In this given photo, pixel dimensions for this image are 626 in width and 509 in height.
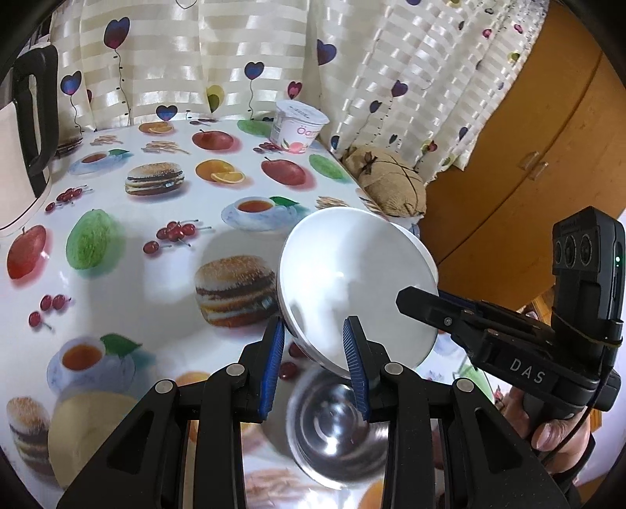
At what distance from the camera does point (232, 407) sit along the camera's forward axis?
0.059 meters

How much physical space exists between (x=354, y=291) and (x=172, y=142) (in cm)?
41.1

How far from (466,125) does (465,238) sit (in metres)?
0.481

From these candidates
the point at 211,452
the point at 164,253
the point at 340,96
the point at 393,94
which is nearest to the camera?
the point at 211,452

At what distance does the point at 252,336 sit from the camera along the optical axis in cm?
22.2

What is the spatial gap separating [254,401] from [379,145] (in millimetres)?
929

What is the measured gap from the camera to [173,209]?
0.268 meters

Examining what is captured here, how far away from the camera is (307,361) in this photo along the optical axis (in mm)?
228

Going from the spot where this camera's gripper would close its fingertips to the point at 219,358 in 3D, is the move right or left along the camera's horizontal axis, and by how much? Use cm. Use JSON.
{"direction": "left", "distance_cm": 8.4}

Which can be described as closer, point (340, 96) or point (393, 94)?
point (340, 96)

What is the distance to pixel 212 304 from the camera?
224 mm

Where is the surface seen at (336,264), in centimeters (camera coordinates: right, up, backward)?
(1.9, -0.1, -17.6)

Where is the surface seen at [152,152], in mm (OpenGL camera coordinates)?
(-271, 189, -313)

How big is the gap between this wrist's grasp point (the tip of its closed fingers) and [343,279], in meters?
0.057

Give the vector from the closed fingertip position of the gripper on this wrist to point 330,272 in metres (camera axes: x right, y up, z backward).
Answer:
(0.014, 0.028, -0.042)

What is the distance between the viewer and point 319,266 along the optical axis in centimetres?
16.9

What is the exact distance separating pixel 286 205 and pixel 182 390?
0.317 meters

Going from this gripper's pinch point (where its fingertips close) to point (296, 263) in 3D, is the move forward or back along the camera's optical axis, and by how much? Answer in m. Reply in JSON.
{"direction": "forward", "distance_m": 0.027}

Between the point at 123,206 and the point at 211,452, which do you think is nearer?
the point at 211,452

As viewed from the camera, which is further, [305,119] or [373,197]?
[373,197]

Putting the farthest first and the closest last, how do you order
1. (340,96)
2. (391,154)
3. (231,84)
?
(391,154), (340,96), (231,84)

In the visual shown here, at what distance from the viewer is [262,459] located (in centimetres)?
15.4

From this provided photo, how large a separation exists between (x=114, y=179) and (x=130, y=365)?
0.269m

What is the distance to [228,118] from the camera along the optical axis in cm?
46.2

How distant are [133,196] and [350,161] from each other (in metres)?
0.628

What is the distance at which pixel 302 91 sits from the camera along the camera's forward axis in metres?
0.489

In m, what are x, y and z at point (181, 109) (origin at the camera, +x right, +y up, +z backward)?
(-0.271, 0.319, -0.373)
